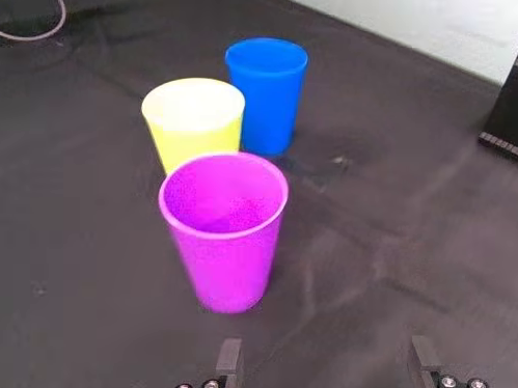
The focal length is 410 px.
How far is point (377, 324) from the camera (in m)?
0.256
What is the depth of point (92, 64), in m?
0.457
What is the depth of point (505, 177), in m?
0.373
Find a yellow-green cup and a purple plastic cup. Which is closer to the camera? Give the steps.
Yellow-green cup: pixel (193, 115), depth ~ 28.9 cm
Purple plastic cup: pixel (223, 200), depth ~ 25.2 cm
Depths: 25.2 < 28.9
Closer to the camera: purple plastic cup
